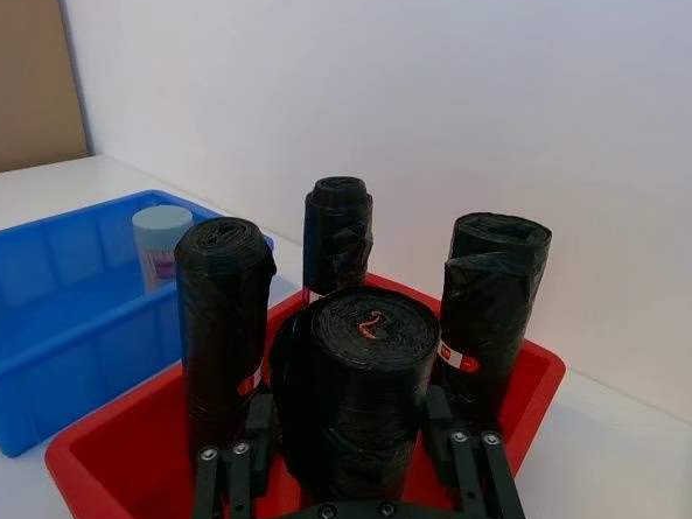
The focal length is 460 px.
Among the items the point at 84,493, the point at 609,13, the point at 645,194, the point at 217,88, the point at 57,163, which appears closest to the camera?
the point at 84,493

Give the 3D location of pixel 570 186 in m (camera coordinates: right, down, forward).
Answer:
(0.165, -0.054, 0.341)

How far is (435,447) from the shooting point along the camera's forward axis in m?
0.140

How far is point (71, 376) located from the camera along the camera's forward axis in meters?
0.281

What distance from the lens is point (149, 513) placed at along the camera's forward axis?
0.812 feet

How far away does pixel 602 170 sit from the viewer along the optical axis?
0.324 metres

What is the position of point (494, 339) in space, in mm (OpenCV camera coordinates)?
(76, 41, 235)

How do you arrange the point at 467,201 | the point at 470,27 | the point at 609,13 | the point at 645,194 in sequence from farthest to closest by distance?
the point at 467,201 > the point at 470,27 > the point at 645,194 > the point at 609,13

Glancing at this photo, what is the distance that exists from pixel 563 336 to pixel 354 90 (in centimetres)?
28.6

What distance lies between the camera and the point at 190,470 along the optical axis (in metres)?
0.261

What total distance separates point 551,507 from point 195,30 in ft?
1.861

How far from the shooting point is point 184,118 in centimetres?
59.9

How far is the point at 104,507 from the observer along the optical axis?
0.182 meters

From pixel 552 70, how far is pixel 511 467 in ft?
0.855

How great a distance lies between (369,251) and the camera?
28.2 centimetres

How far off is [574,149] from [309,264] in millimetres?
209

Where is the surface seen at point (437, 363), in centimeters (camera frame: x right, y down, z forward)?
(5.2, 6.0, 26.3)

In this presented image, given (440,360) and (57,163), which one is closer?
(440,360)

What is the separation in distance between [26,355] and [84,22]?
0.598 metres

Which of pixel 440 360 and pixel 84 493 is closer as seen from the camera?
pixel 84 493

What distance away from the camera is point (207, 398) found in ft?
0.716

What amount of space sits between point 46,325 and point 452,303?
0.340 m

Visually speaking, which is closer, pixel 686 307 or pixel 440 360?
pixel 440 360
